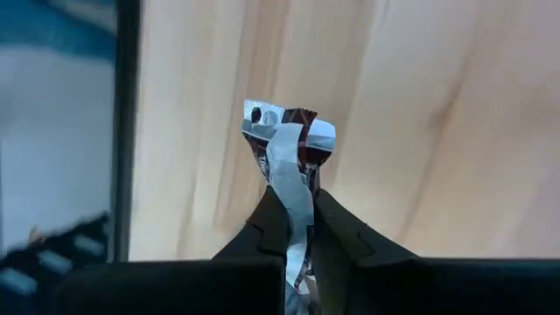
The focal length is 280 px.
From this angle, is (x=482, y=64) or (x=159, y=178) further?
(x=159, y=178)

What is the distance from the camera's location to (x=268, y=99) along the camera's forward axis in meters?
0.160

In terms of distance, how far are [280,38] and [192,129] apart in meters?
0.077

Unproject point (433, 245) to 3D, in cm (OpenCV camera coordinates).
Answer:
(8.0, 4.7, 14.6)

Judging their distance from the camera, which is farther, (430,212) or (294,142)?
(430,212)

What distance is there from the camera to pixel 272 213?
0.082 metres

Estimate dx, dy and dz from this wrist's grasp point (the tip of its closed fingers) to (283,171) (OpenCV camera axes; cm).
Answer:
(-0.9, -1.4, -2.9)

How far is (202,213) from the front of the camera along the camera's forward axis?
0.189 metres

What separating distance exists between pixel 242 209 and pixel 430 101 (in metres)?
0.120

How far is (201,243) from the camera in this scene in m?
0.194

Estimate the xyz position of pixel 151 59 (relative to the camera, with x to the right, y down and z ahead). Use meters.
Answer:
(-0.080, -0.060, 0.179)

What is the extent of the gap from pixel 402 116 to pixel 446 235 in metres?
0.065

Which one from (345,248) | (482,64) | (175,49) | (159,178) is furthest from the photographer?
(159,178)

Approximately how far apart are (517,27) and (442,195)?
80 mm

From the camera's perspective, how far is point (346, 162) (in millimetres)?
153

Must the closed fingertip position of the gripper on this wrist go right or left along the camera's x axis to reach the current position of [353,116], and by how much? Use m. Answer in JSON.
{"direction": "right", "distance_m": 0.028}

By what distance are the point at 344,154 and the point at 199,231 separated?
4.31 inches

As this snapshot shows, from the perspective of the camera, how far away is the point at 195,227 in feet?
0.632

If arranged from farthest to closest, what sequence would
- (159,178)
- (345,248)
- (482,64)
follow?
(159,178), (482,64), (345,248)

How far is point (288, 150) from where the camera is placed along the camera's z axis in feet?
0.260

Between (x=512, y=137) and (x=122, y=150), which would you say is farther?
(x=122, y=150)

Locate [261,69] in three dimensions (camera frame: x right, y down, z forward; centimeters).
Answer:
(-0.9, -4.8, 15.8)

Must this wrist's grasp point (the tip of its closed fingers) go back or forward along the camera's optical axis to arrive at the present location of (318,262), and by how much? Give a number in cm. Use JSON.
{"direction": "back", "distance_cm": 2.4}

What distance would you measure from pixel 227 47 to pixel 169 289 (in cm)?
15.0

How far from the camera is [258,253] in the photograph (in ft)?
0.201

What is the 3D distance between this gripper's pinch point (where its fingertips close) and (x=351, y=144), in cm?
5.5

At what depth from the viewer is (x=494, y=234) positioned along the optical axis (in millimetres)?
137
